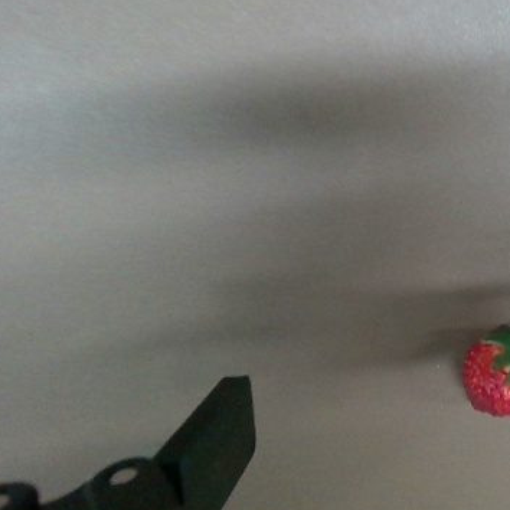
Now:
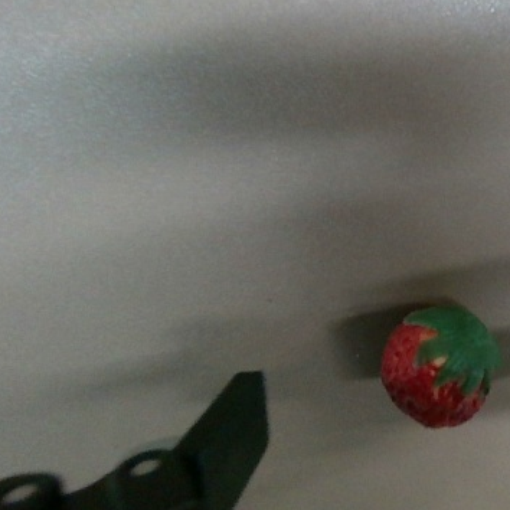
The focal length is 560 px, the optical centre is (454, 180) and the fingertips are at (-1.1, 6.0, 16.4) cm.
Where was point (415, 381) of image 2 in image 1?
[490, 382]
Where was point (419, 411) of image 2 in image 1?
[492, 404]
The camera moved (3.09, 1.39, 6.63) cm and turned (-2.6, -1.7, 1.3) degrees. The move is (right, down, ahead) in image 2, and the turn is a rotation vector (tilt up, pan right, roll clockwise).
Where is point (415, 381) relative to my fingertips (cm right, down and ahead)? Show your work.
Same point in image 1: (490, 382)
Lens distortion: small
Without the rotation = (490, 382) rotated by (2.6, 1.7, -1.3) degrees = (510, 353)
Disparity in x = 510 - 415 = 95 px
Pixels from centre = 510 - 454 = 56 px
Depth = (focal length · move right - pixels from centre · move ahead) / disparity = (560 · 3.09 - 56 · 6.63) / 95 = (1730.4 - 371.28) / 95 = 1359.12 / 95 = 14.3 cm
Right of the camera = (x - centre x) · depth / focal length = (415 - 454) · 14.3 / 560 = -1.0 cm
Down from the camera = (y - centre y) · depth / focal length = (381 - 180) · 14.3 / 560 = 5.1 cm
From the fingertips = (right, down, depth) - fingertips = (-1.0, 5.1, 14.3) - (-1.1, 6.0, 16.4) = (0.1, -0.9, -2.1) cm
Between the fingers? maybe
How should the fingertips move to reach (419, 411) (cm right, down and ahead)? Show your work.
Same point in image 1: (492, 404)
Lens distortion: small
Without the rotation = (492, 404) rotated by (2.6, 1.7, -1.3) degrees = (513, 374)
Disparity in x = 513 - 419 = 94 px
Pixels from centre = 513 - 454 = 59 px
Depth = (focal length · move right - pixels from centre · move ahead) / disparity = (560 · 3.09 - 59 · 6.63) / 94 = (1730.4 - 391.17) / 94 = 1339.23 / 94 = 14.2 cm
Right of the camera = (x - centre x) · depth / focal length = (419 - 454) · 14.2 / 560 = -0.9 cm
Down from the camera = (y - centre y) · depth / focal length = (411 - 180) · 14.2 / 560 = 5.9 cm
From the fingertips = (right, down, depth) - fingertips = (-0.9, 5.9, 14.2) - (-1.1, 6.0, 16.4) = (0.2, -0.1, -2.2) cm
Between the fingers? yes
